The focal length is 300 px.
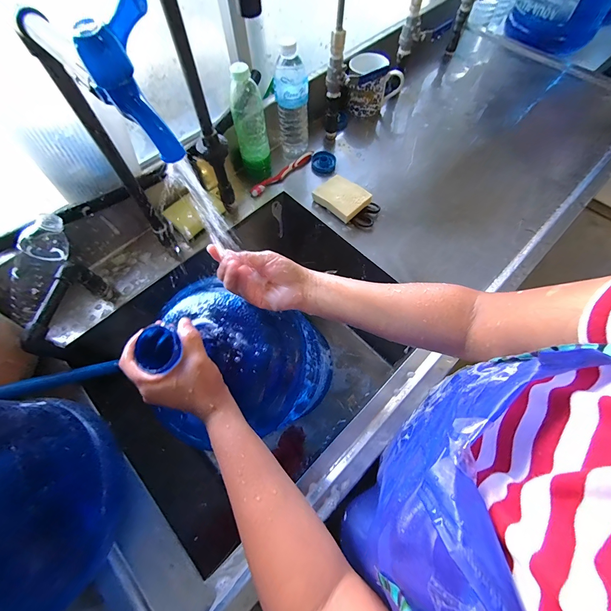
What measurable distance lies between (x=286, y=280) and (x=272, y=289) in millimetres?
26

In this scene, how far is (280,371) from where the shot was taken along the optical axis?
0.446m

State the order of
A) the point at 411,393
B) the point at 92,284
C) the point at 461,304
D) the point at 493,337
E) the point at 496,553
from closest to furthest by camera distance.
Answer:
the point at 496,553, the point at 493,337, the point at 461,304, the point at 411,393, the point at 92,284

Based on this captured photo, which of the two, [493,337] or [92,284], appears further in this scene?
[92,284]

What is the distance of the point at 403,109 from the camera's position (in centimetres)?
82.0

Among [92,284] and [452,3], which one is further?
[452,3]

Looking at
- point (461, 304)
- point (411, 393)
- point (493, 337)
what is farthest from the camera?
point (411, 393)

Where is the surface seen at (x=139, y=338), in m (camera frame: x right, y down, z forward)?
(-0.183, 0.036, 0.333)

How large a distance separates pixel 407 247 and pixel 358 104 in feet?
1.311

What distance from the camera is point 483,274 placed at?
1.857 feet

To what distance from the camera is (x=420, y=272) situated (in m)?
0.577

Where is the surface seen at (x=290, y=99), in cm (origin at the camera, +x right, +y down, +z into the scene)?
(-2.9, -40.1, 58.8)

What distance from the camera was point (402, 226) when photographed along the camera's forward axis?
0.619 metres

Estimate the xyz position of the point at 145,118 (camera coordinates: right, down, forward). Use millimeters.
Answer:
(-120, -140, 226)

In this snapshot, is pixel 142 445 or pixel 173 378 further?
pixel 142 445

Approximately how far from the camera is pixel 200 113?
461 millimetres

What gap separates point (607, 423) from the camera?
0.523 ft

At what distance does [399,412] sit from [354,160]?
1.850 ft

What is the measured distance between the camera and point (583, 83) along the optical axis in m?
0.804

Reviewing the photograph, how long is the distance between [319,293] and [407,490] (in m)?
0.227

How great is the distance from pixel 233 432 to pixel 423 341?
24.2 cm

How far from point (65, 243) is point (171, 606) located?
531mm

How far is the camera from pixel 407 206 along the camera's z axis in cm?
63.3
